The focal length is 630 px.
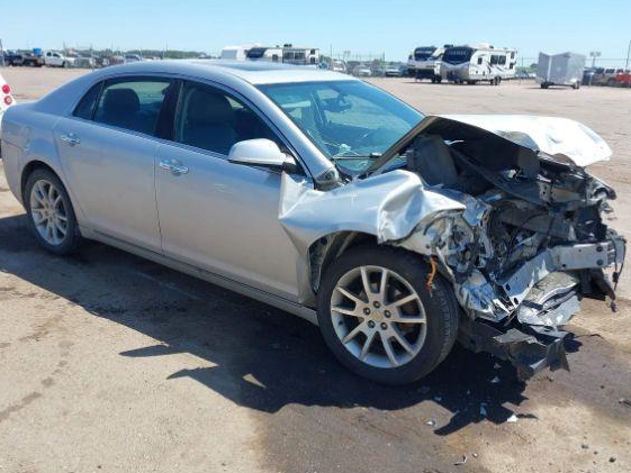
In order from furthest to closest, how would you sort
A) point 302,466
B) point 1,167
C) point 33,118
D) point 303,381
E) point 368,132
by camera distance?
point 1,167 > point 33,118 > point 368,132 > point 303,381 > point 302,466

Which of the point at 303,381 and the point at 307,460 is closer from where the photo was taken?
the point at 307,460

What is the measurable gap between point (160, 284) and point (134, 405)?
5.60 ft

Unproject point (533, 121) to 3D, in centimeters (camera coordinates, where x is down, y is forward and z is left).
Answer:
(-69, 376, -131)

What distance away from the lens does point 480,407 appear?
3476 millimetres

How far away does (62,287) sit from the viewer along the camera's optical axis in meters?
4.93

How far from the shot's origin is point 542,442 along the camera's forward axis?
10.5ft

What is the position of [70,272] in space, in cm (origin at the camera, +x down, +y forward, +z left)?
(30, 521, 204)

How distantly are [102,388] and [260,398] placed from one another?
2.92 ft

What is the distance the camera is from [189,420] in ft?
10.8

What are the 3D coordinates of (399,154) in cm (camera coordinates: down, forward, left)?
(-50, 382, -51)

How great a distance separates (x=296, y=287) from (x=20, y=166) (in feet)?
10.6

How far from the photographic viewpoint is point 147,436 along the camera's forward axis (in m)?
3.15

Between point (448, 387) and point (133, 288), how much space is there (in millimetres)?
2588

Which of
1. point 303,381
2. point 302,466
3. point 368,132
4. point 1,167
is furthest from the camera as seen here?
point 1,167

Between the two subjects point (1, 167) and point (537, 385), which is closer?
point (537, 385)

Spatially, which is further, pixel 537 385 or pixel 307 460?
pixel 537 385

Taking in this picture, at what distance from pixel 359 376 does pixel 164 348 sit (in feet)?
4.12

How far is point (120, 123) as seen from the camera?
15.8ft

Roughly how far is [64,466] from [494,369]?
8.10 feet

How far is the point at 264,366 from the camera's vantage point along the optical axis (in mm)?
3819

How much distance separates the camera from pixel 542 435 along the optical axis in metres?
3.26

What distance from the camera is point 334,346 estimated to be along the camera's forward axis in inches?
146
